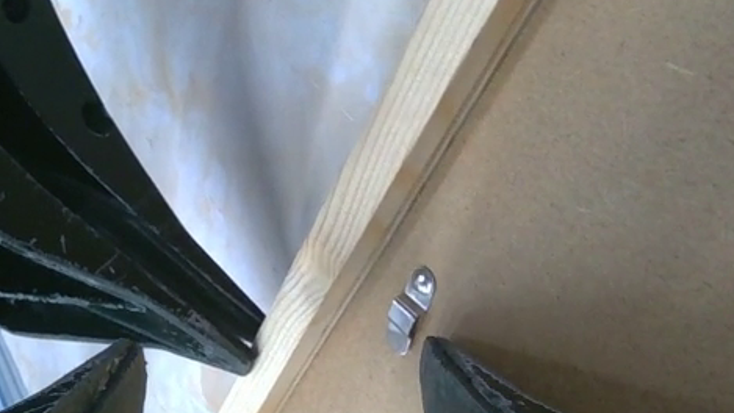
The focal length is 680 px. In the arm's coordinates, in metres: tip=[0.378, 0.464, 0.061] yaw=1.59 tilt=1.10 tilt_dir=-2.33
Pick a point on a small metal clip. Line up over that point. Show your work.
Small metal clip: pixel (413, 302)
Spot straight below the gripper: (383, 327)
Error right in the image ~ 0.010 m
Error up in the image ~ 0.008 m
Image right, in the arm's axes = (cos(yaw), sin(yaw)) = (cos(1.59), sin(1.59)) = (-0.019, 1.000)
Image up, in the arm's axes = (-sin(yaw), cos(yaw)) = (-1.000, -0.019)
Move = error right * image right + error up * image up = 0.010 * (-0.019, 1.000) + 0.008 * (-1.000, -0.019) = (-0.008, 0.010) m
Goal = tip + move = (0.378, 0.464) + (-0.008, 0.010) = (0.370, 0.474) m
Length of the move = sqrt((-0.008)**2 + 0.010**2) = 0.013 m
Already lined up (within 0.02 m)? 0.013 < 0.02, so yes
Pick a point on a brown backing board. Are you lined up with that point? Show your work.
Brown backing board: pixel (684, 224)
Spot straight below the gripper: (383, 327)
Error right in the image ~ 0.068 m
Error up in the image ~ 0.033 m
Image right, in the arm's axes = (cos(yaw), sin(yaw)) = (cos(1.59), sin(1.59)) = (-0.019, 1.000)
Image up, in the arm's axes = (-sin(yaw), cos(yaw)) = (-1.000, -0.019)
Move = error right * image right + error up * image up = 0.068 * (-0.019, 1.000) + 0.033 * (-1.000, -0.019) = (-0.034, 0.067) m
Goal = tip + move = (0.378, 0.464) + (-0.034, 0.067) = (0.344, 0.531) m
Length of the move = sqrt((-0.034)**2 + 0.067**2) = 0.075 m
Lined up (within 0.02 m)? 0.075 >= 0.02, so no
